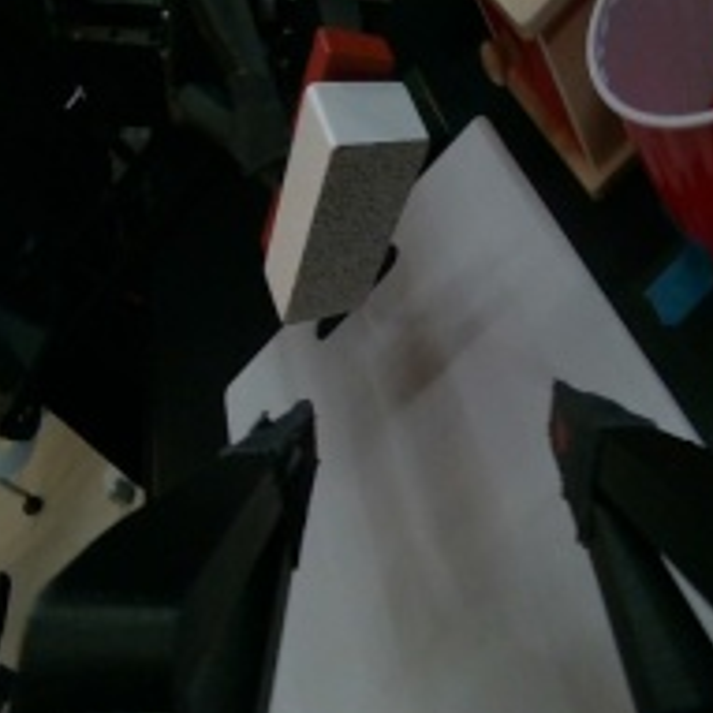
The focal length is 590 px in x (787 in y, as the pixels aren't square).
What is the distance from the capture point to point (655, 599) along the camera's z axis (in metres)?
0.11

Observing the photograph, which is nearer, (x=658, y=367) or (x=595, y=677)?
(x=595, y=677)

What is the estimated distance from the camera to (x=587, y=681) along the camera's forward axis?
0.24 m

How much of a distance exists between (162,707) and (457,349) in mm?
293

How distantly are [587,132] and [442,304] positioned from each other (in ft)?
0.38

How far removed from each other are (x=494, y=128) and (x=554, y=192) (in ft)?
0.24

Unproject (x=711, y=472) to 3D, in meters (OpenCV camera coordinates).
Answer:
(0.058, 0.014, 0.092)

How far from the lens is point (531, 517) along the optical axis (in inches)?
11.11

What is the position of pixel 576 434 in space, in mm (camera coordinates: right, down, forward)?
(48, 13, 125)

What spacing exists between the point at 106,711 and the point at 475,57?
441mm

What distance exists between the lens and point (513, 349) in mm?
325

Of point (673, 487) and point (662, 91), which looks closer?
point (673, 487)

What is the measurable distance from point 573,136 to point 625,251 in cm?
6.1

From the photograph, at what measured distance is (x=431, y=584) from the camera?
0.31m

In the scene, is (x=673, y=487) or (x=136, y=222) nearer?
(x=673, y=487)

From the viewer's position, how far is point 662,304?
0.905 ft

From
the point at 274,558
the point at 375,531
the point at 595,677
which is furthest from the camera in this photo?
the point at 375,531

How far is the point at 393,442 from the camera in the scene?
359mm

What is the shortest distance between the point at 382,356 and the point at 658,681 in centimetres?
29.9

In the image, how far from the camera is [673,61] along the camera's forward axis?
249 mm

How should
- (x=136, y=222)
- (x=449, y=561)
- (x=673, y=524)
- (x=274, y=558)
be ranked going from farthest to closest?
(x=136, y=222) → (x=449, y=561) → (x=274, y=558) → (x=673, y=524)

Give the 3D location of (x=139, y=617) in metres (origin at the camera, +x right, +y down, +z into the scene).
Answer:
(-0.027, 0.025, 0.075)

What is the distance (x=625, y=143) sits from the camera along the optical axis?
31.0 cm
